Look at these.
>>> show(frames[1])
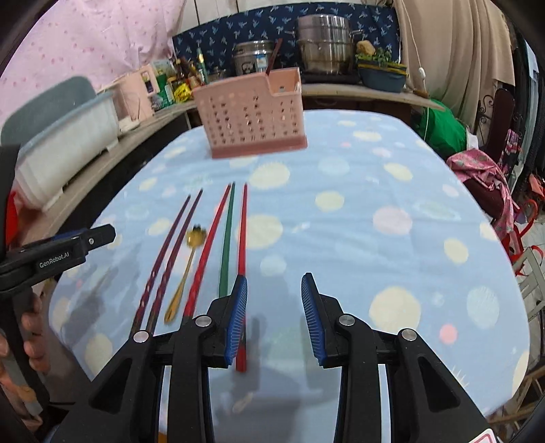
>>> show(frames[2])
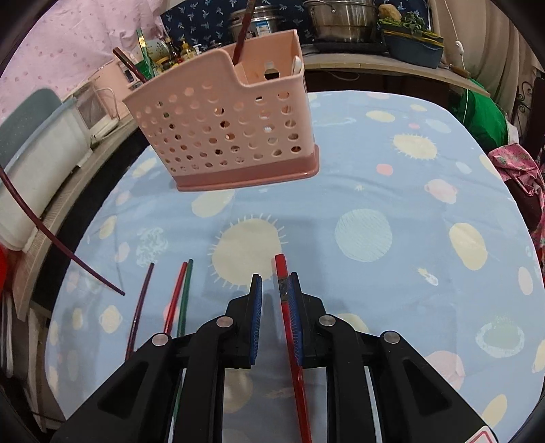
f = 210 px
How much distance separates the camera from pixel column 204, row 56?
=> ~11.4 cm.
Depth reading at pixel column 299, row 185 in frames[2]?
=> ~20.6 cm.
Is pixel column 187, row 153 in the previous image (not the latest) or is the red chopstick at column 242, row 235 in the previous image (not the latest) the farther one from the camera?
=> Pixel column 187, row 153 in the previous image (not the latest).
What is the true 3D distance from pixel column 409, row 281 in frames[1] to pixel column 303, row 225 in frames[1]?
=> ~12.6 cm.
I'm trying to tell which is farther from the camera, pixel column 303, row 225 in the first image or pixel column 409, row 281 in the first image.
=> Pixel column 303, row 225 in the first image.
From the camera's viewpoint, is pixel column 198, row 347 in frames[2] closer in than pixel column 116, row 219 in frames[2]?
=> Yes.
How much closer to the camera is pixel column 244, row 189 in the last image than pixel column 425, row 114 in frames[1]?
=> 47.7 cm.
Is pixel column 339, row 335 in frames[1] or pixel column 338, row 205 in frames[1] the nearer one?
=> Pixel column 339, row 335 in frames[1].
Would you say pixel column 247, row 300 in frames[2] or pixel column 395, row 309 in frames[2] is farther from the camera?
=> Pixel column 395, row 309 in frames[2].
